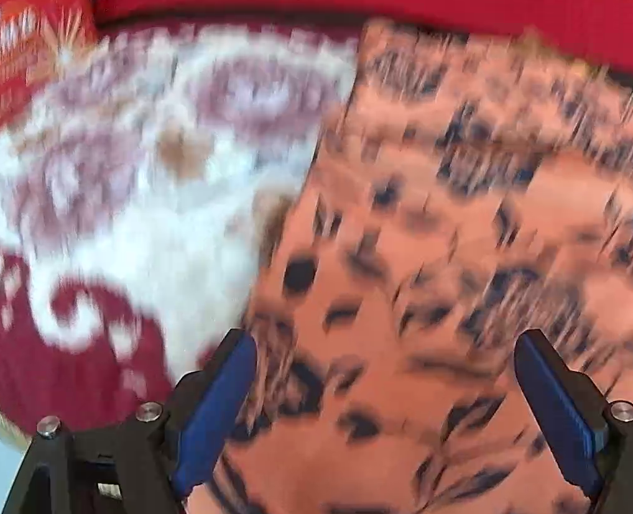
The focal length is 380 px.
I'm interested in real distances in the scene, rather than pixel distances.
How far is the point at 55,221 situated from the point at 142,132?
0.100 m

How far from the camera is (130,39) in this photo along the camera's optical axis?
391 millimetres

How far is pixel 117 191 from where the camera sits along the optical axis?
0.804 ft

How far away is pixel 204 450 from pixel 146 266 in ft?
0.541

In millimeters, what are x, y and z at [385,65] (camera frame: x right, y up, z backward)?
(57, 169, -305)

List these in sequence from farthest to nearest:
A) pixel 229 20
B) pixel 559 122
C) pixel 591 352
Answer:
pixel 229 20 > pixel 559 122 > pixel 591 352

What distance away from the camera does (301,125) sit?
0.281 metres

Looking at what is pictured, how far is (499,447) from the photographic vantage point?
14.8 cm

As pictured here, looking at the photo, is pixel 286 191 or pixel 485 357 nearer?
pixel 485 357

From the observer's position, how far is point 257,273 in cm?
22.2

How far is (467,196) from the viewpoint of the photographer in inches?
8.27

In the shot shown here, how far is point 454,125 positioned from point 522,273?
12.1 centimetres

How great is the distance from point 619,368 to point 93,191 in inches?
13.63

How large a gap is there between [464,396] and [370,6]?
0.439m

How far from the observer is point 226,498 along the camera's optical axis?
0.146m

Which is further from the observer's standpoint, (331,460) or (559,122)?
(559,122)

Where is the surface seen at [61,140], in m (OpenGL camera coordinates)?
(-0.240, 0.098, -0.282)

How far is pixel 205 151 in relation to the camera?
0.867 ft

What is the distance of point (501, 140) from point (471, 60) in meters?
0.130

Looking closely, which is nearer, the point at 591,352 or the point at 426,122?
the point at 591,352

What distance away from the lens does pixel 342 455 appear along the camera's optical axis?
157 millimetres

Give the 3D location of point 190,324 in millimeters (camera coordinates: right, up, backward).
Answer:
(-71, -38, -204)

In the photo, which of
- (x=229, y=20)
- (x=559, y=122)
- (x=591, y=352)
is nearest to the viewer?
(x=591, y=352)
